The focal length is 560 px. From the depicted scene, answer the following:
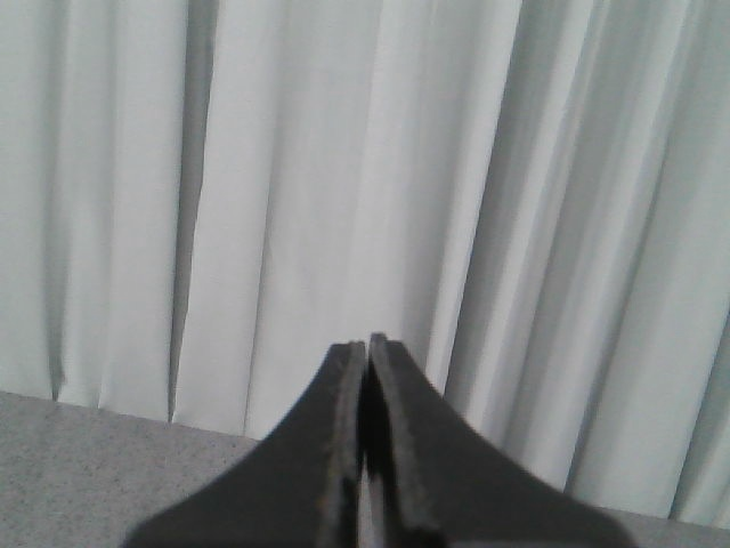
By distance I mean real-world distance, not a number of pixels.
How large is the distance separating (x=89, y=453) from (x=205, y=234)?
0.846 ft

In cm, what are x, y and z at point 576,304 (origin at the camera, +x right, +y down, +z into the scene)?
(25.6, 6.8, 68.3)

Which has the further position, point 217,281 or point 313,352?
point 313,352

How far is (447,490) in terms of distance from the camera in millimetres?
64

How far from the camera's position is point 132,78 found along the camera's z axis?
0.601m

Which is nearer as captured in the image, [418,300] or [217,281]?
[217,281]

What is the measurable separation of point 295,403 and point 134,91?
0.596 meters

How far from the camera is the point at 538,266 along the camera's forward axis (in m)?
0.687

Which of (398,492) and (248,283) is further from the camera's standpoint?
(248,283)

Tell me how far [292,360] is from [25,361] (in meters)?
0.317

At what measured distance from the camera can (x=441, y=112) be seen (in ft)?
2.103

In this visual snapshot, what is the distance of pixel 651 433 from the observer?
704mm

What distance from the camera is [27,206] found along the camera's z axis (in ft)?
2.098

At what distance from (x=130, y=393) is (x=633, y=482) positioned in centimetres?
63.5

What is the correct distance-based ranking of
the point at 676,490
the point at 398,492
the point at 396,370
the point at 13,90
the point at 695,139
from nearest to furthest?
the point at 398,492, the point at 396,370, the point at 13,90, the point at 695,139, the point at 676,490

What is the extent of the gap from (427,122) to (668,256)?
0.341 m

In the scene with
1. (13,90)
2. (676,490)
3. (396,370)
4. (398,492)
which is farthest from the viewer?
(676,490)

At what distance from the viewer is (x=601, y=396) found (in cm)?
73.7

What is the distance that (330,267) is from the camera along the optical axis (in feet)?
2.176

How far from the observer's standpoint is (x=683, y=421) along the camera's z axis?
691mm

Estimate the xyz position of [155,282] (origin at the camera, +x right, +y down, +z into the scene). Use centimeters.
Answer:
(-24.2, 3.9, 64.7)

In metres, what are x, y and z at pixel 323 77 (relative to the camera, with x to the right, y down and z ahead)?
(-0.048, -0.195, 0.637)

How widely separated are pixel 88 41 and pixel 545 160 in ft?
1.721
